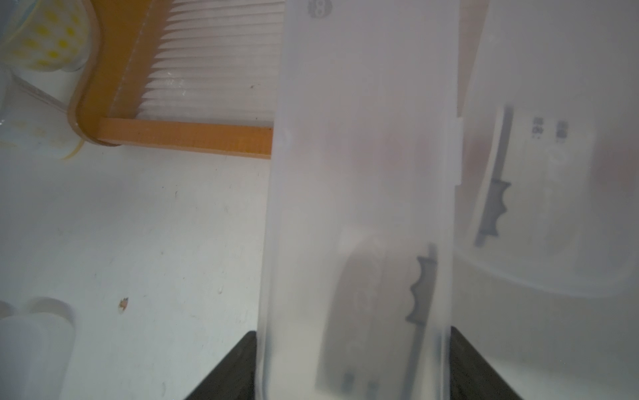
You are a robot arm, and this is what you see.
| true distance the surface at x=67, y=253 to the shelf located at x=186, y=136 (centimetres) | 17.1 |
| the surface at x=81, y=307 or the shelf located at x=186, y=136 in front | shelf located at x=186, y=136 |
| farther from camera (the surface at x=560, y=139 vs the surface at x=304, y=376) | surface at x=560, y=139 |
